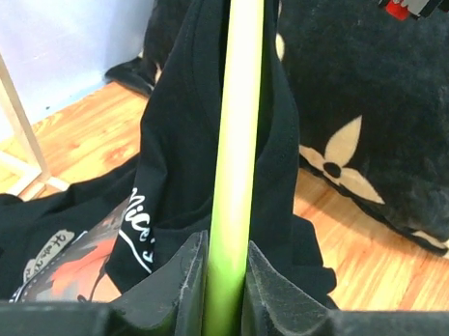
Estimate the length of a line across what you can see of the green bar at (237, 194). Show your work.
True size ≈ 1.2 cm
Edges: (214, 193), (251, 196)
Size in the image = sqrt((251 - 214)^2 + (196 - 193)^2) = 37 px
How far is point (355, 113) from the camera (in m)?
0.472
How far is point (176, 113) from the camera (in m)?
0.216
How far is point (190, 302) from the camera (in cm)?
8.3
